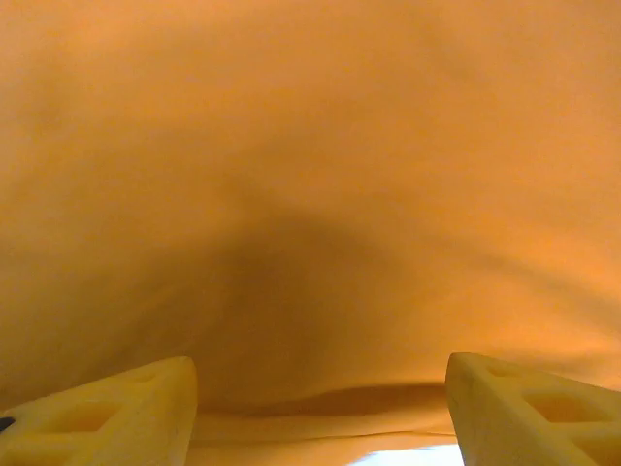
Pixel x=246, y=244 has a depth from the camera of 17.6 centimetres.
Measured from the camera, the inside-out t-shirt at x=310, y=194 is 17.9 centimetres away.
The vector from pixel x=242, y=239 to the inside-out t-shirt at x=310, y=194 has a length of 3.8 centimetres.
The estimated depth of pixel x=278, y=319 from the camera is 16.9 centimetres.
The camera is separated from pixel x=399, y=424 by 15.9 centimetres.
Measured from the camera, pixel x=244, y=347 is 16.7 centimetres away.
